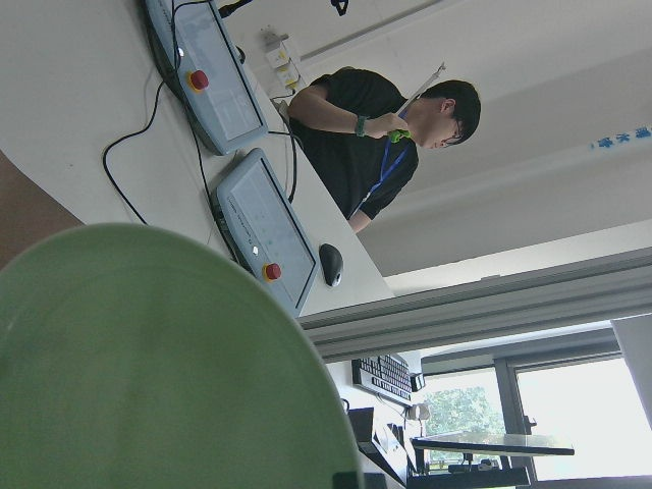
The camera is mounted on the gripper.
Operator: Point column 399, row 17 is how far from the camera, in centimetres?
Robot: about 216.2 cm
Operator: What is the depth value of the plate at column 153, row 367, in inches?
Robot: about 7.9 in
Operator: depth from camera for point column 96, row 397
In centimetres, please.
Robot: about 19.5 cm
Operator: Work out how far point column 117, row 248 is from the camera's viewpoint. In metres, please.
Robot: about 0.200 m
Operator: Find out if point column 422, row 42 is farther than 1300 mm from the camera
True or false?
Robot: true
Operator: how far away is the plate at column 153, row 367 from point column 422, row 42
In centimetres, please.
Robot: about 236.0 cm
